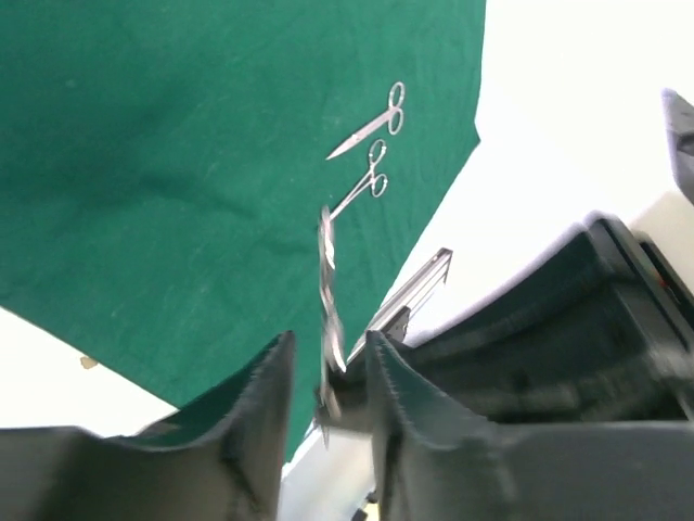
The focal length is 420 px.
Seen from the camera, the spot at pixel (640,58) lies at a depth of 56.4 centimeters.
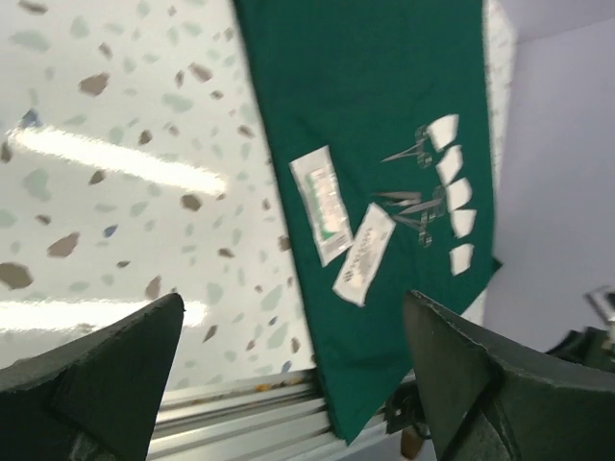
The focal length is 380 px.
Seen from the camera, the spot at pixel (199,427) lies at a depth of 34.9 centimeters.
